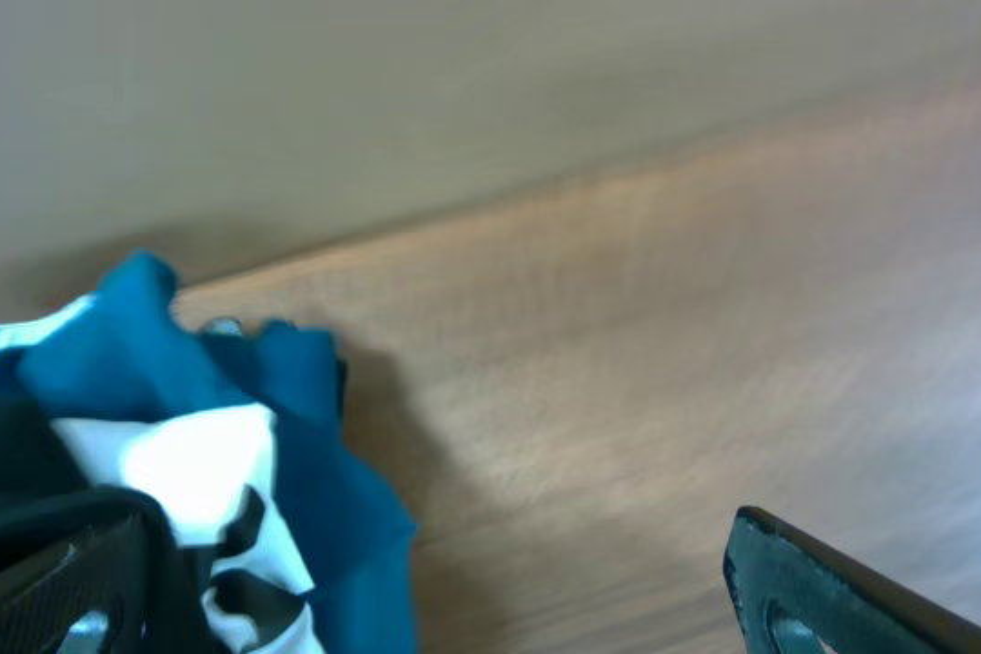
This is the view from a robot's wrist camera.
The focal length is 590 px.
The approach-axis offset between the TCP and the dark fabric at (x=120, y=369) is 11.6 cm.
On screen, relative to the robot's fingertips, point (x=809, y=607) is lower.
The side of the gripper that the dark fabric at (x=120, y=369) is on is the left.
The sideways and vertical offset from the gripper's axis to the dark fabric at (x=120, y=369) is 11.9 cm to the left and 3.7 cm down.
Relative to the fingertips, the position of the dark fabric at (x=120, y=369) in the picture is higher.
